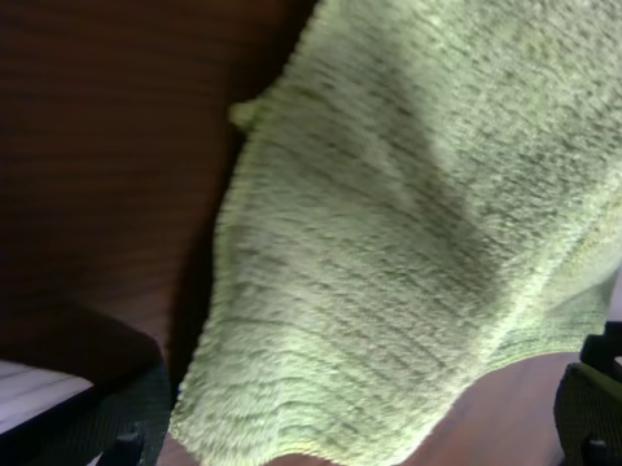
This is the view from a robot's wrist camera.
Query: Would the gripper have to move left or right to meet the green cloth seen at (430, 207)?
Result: Right
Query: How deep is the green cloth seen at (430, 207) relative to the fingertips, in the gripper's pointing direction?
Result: Approximately 3.3 cm
